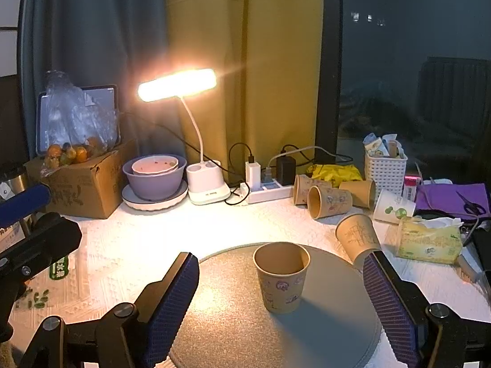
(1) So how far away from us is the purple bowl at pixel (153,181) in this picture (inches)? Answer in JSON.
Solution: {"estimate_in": 22.8}
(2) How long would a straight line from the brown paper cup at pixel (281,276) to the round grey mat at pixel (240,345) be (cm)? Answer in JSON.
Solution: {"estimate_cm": 10.6}
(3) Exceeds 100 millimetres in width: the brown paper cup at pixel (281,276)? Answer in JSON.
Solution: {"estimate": false}
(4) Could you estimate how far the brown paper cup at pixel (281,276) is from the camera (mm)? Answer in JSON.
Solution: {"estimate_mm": 308}
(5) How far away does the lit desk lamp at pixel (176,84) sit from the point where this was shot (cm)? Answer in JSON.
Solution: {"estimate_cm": 47.4}
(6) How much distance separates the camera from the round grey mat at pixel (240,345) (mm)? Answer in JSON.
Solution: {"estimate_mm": 295}
